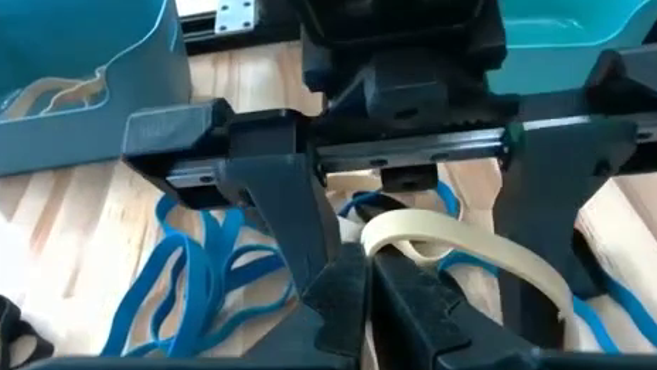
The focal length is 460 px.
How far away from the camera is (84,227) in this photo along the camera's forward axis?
1.332 ft

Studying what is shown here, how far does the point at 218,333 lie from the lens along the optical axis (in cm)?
31.2

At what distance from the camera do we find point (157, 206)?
0.394m

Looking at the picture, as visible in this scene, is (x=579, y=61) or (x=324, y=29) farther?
(x=579, y=61)

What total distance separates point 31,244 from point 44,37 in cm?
26.7

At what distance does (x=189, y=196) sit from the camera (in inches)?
6.94

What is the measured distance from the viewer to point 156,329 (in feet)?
1.019

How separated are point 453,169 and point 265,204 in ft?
0.991

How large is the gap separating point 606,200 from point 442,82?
0.991ft

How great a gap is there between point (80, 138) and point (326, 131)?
0.362 meters

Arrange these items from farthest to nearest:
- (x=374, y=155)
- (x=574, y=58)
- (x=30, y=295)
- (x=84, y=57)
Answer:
1. (x=84, y=57)
2. (x=574, y=58)
3. (x=30, y=295)
4. (x=374, y=155)

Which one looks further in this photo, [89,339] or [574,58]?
[574,58]

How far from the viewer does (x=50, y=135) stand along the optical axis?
42.0 centimetres

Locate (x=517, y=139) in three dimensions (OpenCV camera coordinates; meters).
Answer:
(0.054, -0.013, 0.131)

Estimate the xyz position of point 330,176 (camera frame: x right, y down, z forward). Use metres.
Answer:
(0.002, -0.007, 0.393)

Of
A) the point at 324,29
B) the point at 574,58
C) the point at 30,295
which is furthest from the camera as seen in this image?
the point at 574,58

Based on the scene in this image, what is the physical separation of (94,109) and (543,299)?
0.397 metres

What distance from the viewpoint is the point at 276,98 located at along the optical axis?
50.3 cm

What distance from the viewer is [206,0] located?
645mm

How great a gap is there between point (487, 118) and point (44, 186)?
448 millimetres

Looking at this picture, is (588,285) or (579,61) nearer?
(588,285)

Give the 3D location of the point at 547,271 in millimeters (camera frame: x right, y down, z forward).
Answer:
(57, 23, 120)

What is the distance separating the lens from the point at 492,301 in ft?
1.045
